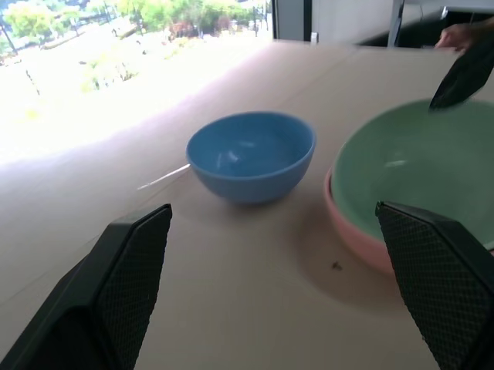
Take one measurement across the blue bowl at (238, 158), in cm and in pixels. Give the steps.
Real span ≈ 12.5 cm
Endpoints: (187, 158), (311, 158)
Span in pixels = 311 − 187 = 124 px
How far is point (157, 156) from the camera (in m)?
0.432
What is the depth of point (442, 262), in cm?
6.9
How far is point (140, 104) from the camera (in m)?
0.598
